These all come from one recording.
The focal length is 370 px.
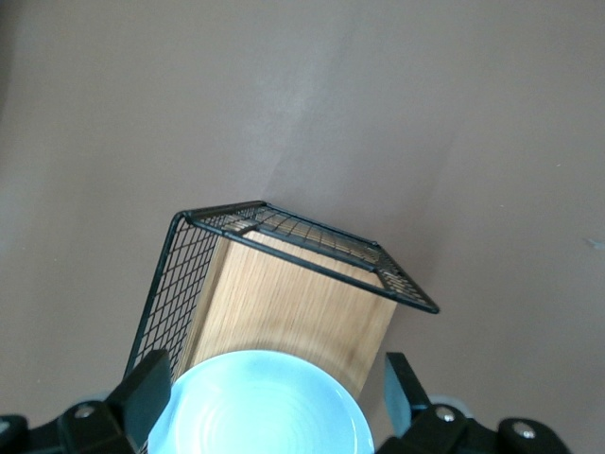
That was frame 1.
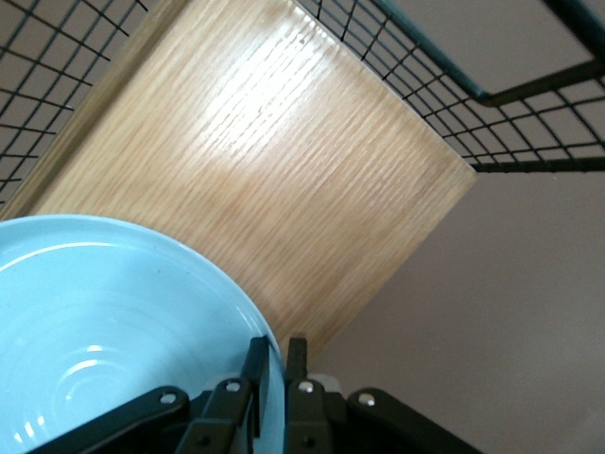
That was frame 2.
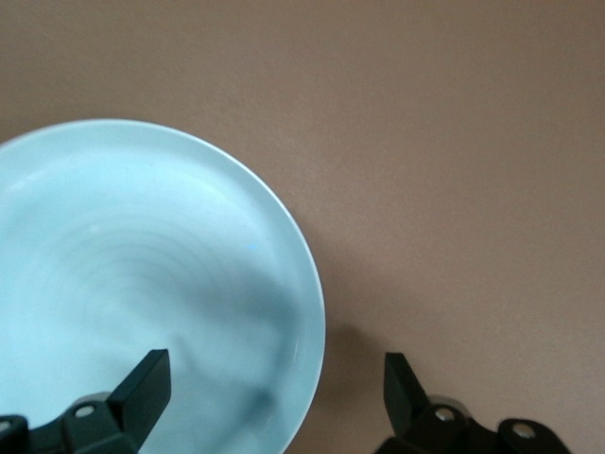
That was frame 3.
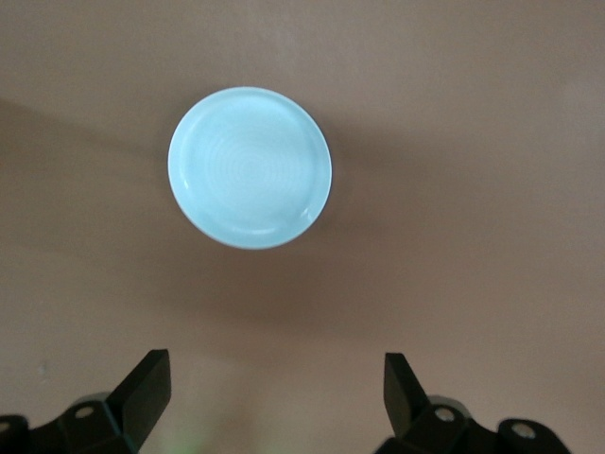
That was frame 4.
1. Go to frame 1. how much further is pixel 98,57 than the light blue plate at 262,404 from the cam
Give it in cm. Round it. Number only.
14
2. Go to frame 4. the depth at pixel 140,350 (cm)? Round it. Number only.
54
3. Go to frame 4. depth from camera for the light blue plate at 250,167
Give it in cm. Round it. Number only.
43
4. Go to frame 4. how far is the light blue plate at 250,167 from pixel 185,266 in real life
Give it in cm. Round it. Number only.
16
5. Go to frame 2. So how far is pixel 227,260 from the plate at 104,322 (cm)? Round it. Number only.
6
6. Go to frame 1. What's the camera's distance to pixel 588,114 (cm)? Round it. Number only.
42
